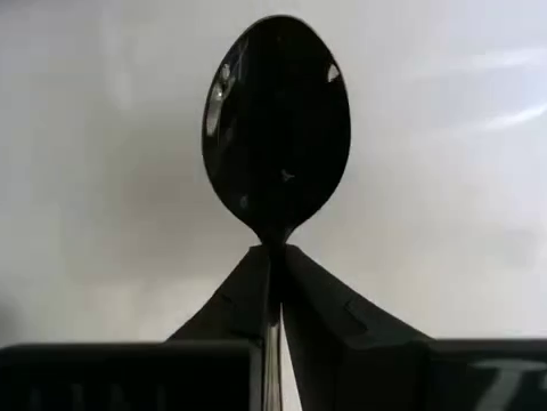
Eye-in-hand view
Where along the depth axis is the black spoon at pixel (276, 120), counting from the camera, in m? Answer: 0.095 m
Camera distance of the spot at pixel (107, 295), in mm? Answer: 130 mm
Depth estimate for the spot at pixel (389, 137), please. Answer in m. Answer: 0.140 m
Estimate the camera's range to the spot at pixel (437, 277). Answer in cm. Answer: 15.2 cm
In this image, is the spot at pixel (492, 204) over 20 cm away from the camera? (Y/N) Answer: N
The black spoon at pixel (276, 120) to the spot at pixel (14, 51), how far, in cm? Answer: 9.1 cm
